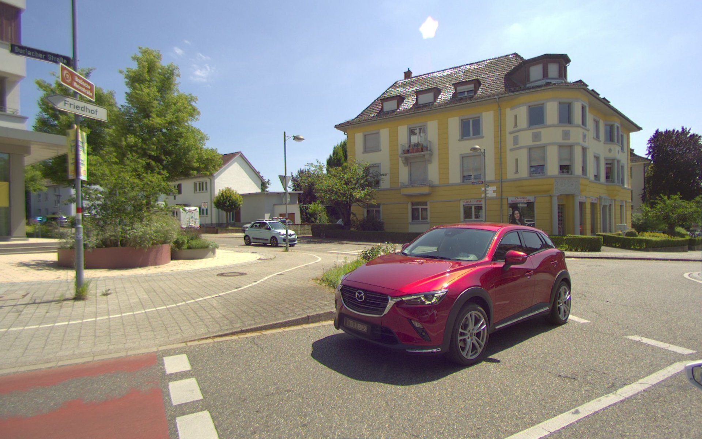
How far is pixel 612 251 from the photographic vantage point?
18.4 metres

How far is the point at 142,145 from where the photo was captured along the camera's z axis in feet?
76.9

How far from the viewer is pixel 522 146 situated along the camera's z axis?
26864 millimetres

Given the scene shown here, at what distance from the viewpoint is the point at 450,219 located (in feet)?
99.3

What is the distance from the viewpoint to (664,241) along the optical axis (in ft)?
78.9

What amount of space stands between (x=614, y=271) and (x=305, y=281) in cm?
934

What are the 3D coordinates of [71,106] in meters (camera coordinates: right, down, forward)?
(-4.99, -1.96, 6.37)

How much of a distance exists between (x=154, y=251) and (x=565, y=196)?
27.0 m

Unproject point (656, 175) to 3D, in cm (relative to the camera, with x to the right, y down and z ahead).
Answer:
(3763, -563, 4470)

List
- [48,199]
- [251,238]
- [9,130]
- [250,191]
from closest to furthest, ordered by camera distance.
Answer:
[9,130], [251,238], [250,191], [48,199]

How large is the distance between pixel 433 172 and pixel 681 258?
58.6 feet

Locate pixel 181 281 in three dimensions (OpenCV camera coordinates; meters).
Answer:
(-3.85, 1.27, 8.04)

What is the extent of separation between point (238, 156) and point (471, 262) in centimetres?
4867

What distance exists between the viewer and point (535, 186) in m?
26.7

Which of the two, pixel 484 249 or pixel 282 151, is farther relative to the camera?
pixel 282 151

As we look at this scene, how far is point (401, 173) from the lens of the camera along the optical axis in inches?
1280

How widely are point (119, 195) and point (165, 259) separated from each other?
232 centimetres

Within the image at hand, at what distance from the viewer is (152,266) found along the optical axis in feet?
33.5

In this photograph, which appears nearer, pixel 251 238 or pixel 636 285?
pixel 636 285

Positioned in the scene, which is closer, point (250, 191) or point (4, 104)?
point (4, 104)

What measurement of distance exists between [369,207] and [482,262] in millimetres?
24601

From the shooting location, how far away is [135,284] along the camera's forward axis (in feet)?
24.9

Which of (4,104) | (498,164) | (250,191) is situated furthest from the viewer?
(250,191)
